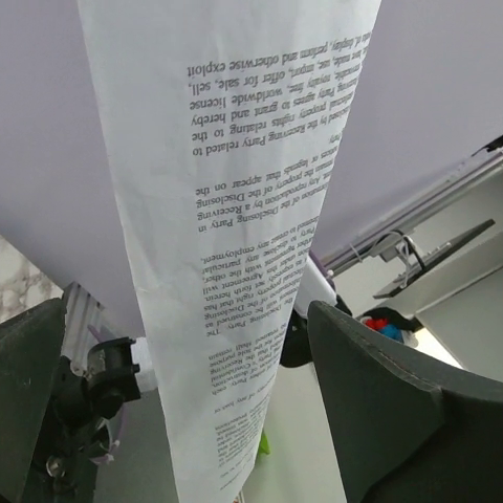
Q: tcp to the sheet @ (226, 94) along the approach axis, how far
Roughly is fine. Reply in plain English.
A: 24 mm forward.
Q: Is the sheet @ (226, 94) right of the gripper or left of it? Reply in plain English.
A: My answer: right.
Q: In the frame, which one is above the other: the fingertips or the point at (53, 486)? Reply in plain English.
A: The fingertips appear above the point at (53, 486) in the frame.
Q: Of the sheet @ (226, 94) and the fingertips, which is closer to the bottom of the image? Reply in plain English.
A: The fingertips are closer to the bottom edge than the sheet @ (226, 94).
